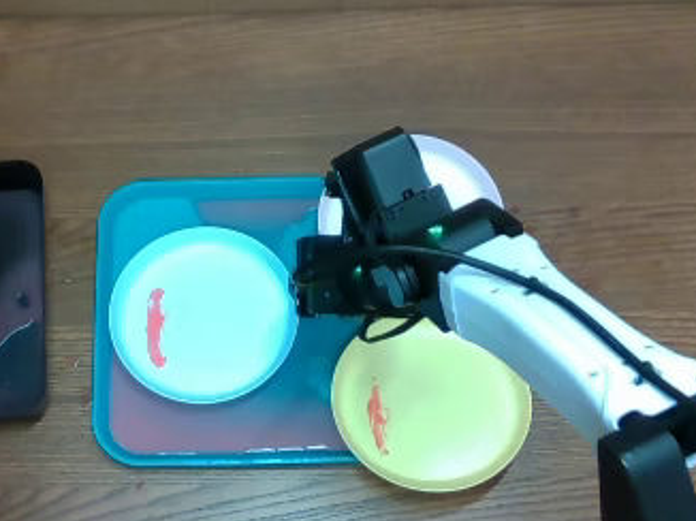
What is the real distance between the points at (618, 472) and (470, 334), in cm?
17.3
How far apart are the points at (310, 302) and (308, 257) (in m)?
0.039
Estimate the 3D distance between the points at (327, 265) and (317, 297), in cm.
2.8
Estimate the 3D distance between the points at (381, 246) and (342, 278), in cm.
6.8
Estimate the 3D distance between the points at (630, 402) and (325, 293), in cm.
34.3
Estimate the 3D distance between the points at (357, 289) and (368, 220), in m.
0.078
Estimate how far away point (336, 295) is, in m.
0.800
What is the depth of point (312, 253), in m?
0.799
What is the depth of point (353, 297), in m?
0.796
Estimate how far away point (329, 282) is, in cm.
79.9
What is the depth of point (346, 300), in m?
0.803
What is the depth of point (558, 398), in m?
0.550
